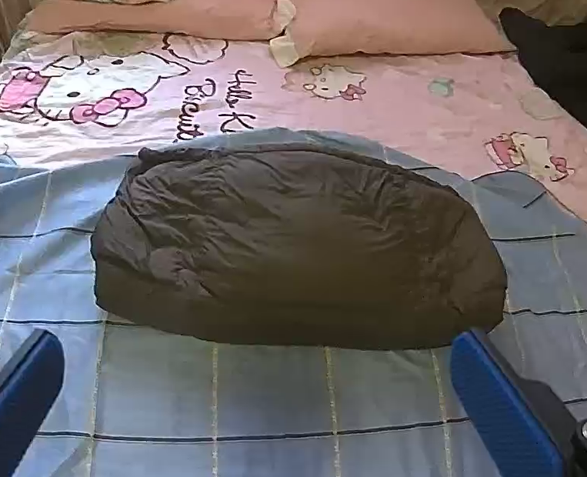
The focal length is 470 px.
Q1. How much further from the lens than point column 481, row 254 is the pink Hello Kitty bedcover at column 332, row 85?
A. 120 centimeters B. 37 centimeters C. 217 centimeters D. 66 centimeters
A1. B

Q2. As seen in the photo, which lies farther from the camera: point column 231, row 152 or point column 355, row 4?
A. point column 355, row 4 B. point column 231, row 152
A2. A

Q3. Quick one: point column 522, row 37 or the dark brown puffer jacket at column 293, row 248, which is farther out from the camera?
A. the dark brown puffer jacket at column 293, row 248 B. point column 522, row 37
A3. B

